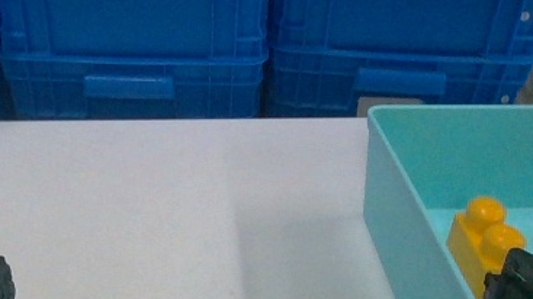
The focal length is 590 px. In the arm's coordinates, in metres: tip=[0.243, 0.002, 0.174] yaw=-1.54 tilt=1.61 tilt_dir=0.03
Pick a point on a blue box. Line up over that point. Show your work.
Blue box: pixel (397, 205)
Going straight down, the gripper lands: below the picture
Gap right in the picture ≈ 0.121 m
Gap up in the picture ≈ 0.247 m
Picture right, in the arm's axes = (cos(yaw), sin(yaw)) = (cos(-1.54), sin(-1.54)) = (0.031, -1.000)
Picture up, in the arm's axes = (-sin(yaw), cos(yaw)) = (1.000, 0.031)
Move = gap right × picture right + gap up × picture up = 0.121 × (0.031, -1.000) + 0.247 × (1.000, 0.031) = (0.251, -0.113) m
New position = tip + move = (0.243, 0.002) + (0.251, -0.113) = (0.494, -0.111) m
Distance to move = √(0.251² + (-0.113)²) = 0.275 m
Lined up before the move (within 0.02 m)? 0.275 ≥ 0.02, so no
